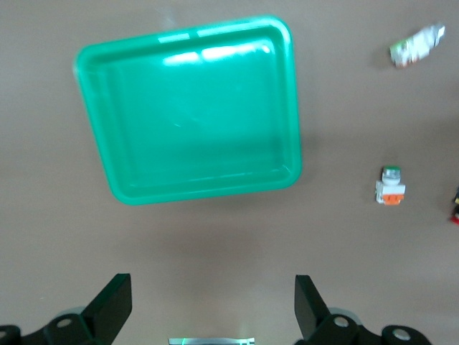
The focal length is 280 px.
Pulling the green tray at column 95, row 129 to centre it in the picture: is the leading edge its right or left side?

Right.

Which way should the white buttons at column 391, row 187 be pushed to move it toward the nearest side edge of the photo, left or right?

Right.

